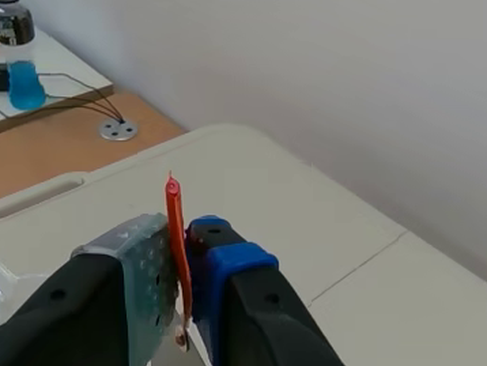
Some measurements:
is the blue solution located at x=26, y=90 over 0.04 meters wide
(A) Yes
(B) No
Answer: (A) Yes
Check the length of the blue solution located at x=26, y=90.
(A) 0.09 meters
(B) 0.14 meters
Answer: (A) 0.09 meters
